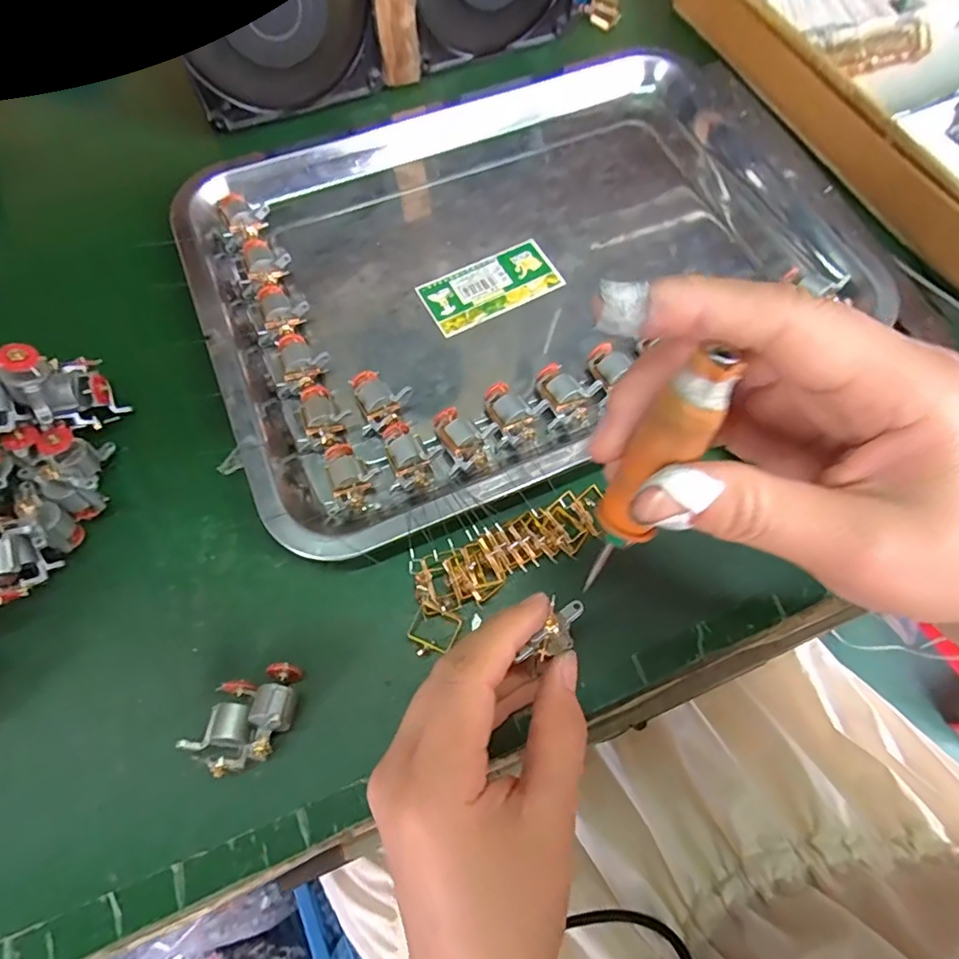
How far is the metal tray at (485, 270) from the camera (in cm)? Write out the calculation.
Edges: (255, 512), (887, 256)
Real size ≈ 40.2 cm
Size in pixels = sqrt((887 - 255)^2 + (512 - 256)^2) = 682 px
Focal length ≈ 550 px
Distance from the camera = focal length * real size / size in pixels = 550 * 40.2 / 682 = 32.4 cm
